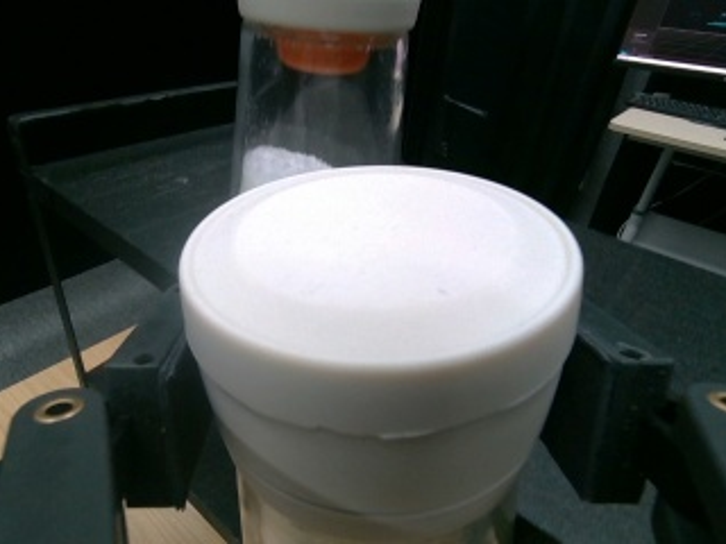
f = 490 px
the lid located at (382, 282) distance to camera (m) = 0.06
distance from camera to point (615, 96) (m) = 1.68
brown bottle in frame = No.
